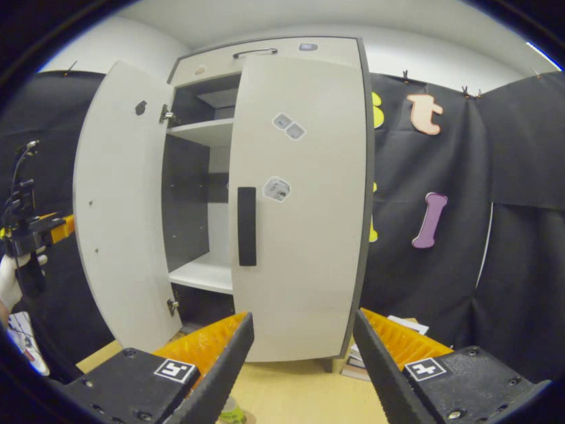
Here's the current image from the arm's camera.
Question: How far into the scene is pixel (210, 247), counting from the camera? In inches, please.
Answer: 30.7 inches or so.

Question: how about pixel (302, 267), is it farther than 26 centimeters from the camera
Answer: Yes

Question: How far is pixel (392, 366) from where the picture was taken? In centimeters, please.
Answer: Its depth is about 6.3 centimeters.

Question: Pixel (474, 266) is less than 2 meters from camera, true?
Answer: Yes

